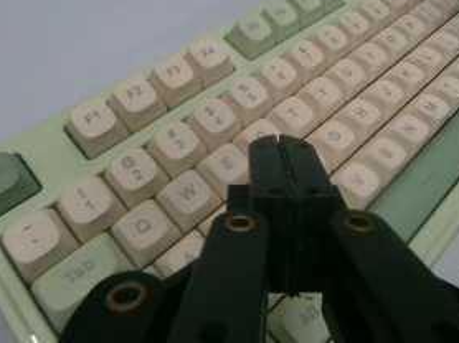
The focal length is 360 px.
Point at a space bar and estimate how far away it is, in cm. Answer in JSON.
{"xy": [405, 203], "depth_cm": 13.5}
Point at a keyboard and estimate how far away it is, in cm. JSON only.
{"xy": [387, 66], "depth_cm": 17.9}
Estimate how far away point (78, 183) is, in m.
0.123
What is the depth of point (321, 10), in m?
0.191
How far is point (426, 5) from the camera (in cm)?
20.4
